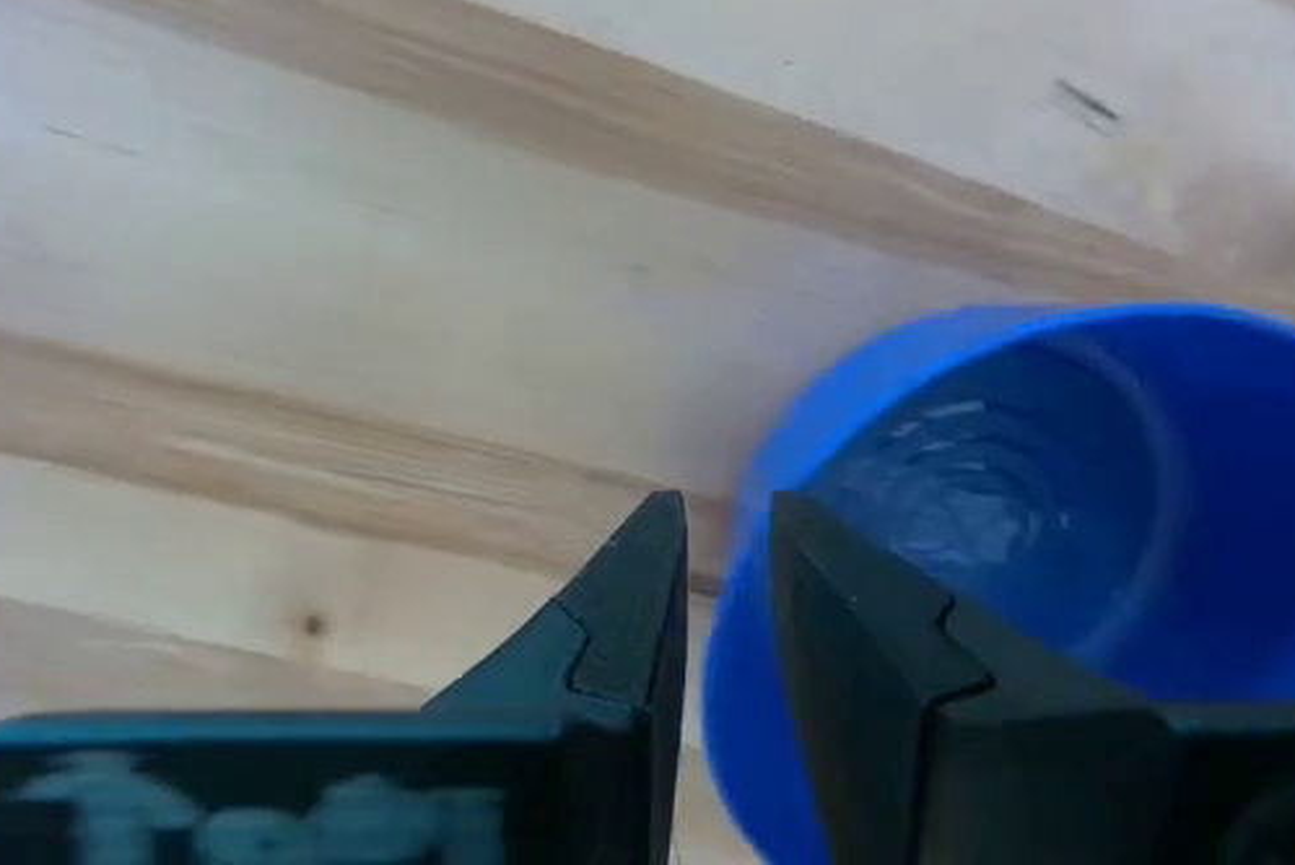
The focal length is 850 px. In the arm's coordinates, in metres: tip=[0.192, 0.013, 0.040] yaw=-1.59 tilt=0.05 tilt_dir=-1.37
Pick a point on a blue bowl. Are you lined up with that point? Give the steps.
Blue bowl: pixel (1140, 466)
Where the gripper would land: (709, 397)
Error right in the picture ≈ 0.084 m
Error up in the picture ≈ -0.013 m
Picture right, in the arm's axes = (cos(yaw), sin(yaw)) = (cos(-1.59), sin(-1.59)) = (-0.019, -1.000)
Picture up, in the arm's axes = (-sin(yaw), cos(yaw)) = (1.000, -0.019)
Move = error right × picture right + error up × picture up = 0.084 × (-0.019, -1.000) + (-0.013) × (1.000, -0.019) = (-0.015, -0.084) m
Goal = tip + move = (0.192, 0.013) + (-0.015, -0.084) = (0.177, -0.071) m
Length of the move = √((-0.015)² + (-0.084)²) = 0.085 m
Lined up (within 0.02 m)? 0.085 ≥ 0.02, so no
